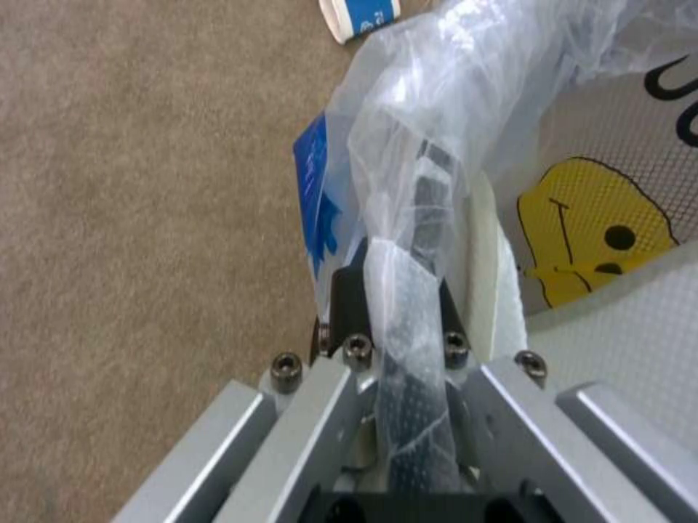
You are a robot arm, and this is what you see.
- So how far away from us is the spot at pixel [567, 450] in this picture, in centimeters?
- 6.6 cm
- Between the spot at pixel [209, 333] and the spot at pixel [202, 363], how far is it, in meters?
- 0.024 m
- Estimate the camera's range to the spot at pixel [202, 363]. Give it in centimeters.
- 36.5 cm
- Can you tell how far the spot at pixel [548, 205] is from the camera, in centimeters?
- 22.3 cm
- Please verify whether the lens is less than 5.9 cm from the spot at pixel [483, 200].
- no
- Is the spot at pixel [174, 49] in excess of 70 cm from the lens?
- no
